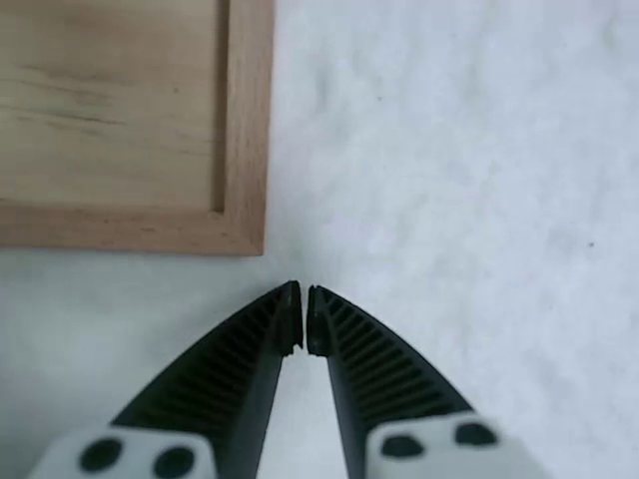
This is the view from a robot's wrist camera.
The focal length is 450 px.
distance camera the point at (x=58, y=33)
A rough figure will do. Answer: 104 mm
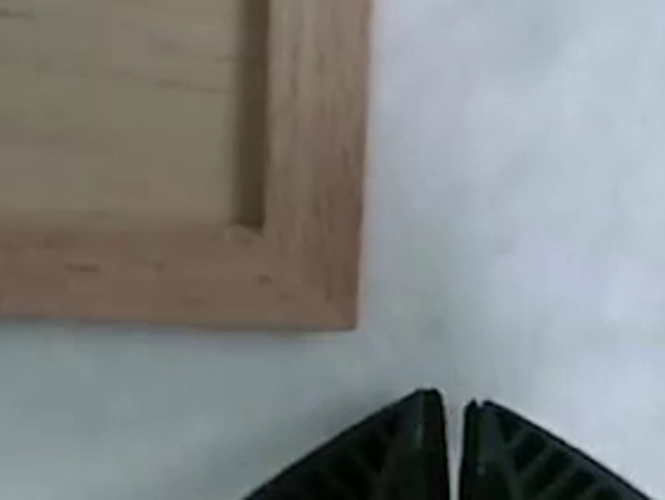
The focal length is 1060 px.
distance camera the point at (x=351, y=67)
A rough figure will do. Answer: 112 mm
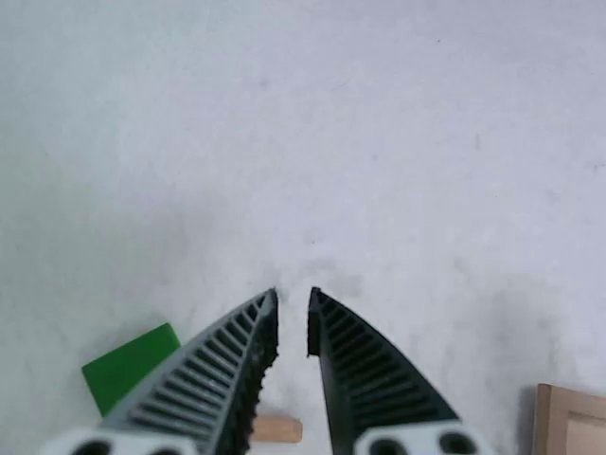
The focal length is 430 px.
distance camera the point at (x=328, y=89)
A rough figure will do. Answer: 221 mm
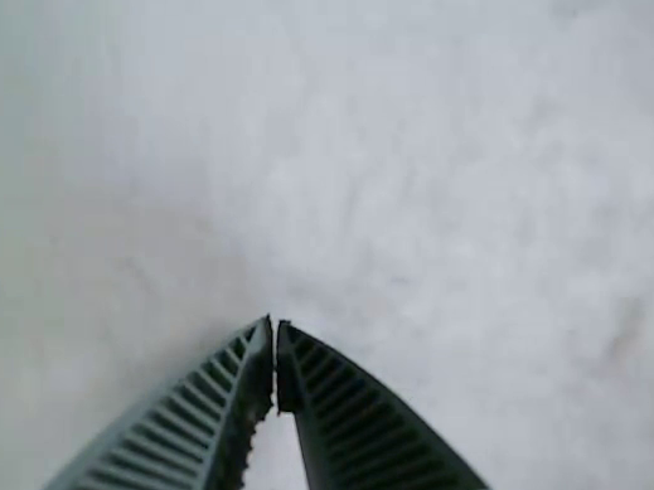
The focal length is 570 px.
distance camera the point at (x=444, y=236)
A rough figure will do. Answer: 125 mm
